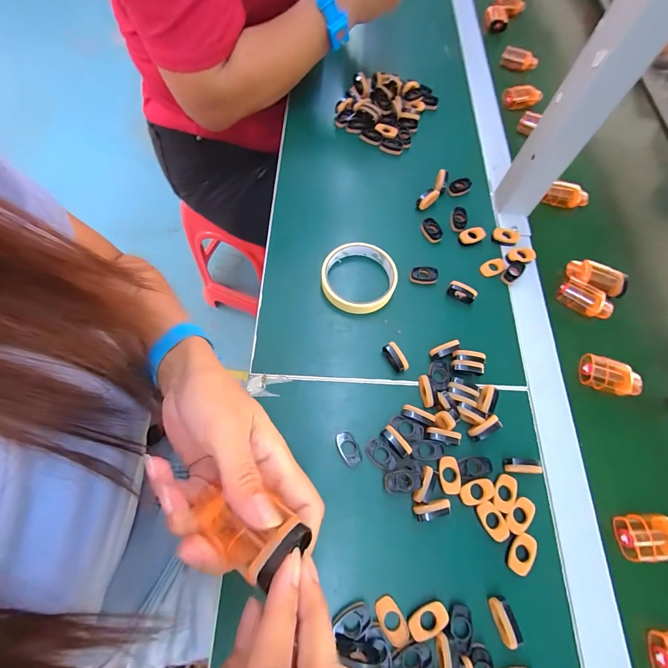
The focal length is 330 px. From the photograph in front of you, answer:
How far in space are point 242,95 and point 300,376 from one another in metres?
0.386

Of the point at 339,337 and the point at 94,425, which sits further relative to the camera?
the point at 339,337

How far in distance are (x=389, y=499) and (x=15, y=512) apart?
0.864 ft

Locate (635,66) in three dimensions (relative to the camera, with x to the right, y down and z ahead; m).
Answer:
(0.260, -0.229, 0.288)

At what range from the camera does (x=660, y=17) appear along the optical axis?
0.252 m

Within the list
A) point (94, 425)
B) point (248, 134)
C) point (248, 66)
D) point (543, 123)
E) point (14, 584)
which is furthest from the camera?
point (248, 134)

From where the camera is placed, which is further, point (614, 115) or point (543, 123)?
point (614, 115)

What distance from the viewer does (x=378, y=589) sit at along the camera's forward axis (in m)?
0.279

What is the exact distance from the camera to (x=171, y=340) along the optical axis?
0.788 ft

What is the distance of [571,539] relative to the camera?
0.312m

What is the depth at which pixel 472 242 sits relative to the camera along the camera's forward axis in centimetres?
42.6

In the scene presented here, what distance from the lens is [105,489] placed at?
0.658 feet

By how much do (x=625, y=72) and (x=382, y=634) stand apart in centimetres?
51.8

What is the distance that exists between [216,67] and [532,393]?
1.778 ft

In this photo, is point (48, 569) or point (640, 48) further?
point (640, 48)

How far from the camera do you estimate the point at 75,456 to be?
0.187m

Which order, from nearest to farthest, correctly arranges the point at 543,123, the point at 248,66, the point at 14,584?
the point at 14,584
the point at 543,123
the point at 248,66

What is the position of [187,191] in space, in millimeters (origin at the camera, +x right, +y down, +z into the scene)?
(-289, -280, 665)

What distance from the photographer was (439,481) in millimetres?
307

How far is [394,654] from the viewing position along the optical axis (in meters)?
0.257

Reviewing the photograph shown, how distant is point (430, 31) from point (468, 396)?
2.280 ft

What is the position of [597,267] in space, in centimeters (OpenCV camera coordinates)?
(33.4, -8.3, 42.0)

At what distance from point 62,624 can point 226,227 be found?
67.2 centimetres
